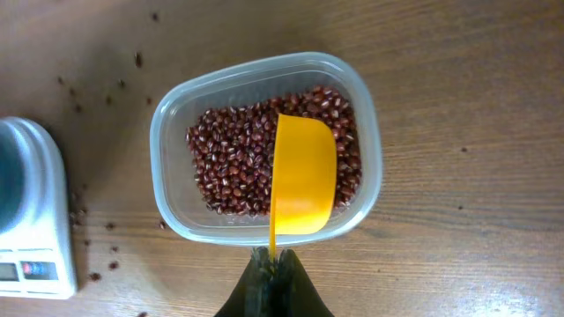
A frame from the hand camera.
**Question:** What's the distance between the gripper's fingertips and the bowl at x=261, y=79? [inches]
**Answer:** 5.4 inches

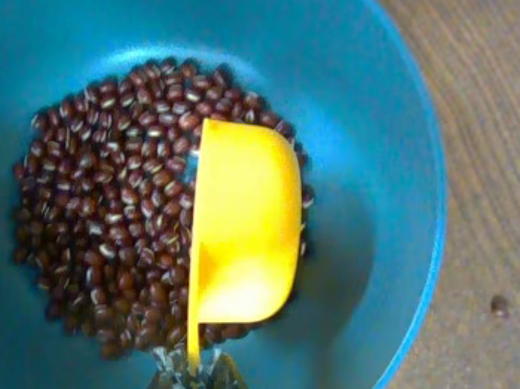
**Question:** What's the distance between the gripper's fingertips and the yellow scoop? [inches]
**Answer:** 2.1 inches

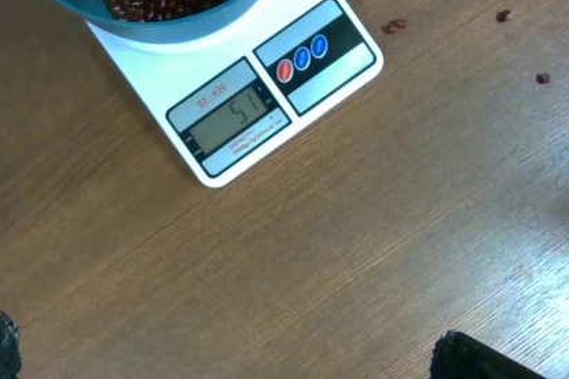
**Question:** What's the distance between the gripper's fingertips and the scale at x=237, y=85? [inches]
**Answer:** 9.2 inches

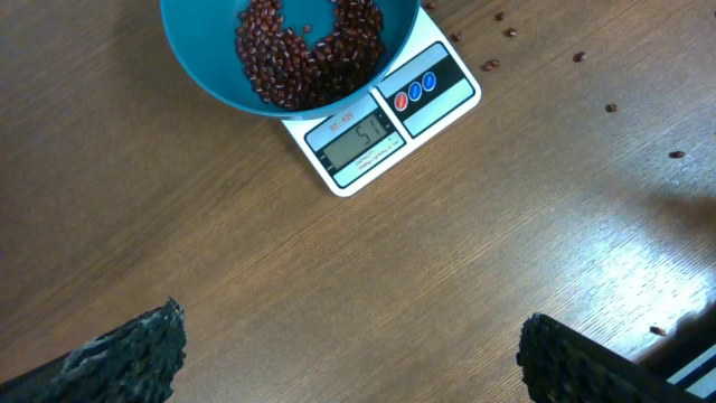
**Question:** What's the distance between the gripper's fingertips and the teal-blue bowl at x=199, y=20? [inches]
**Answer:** 11.3 inches

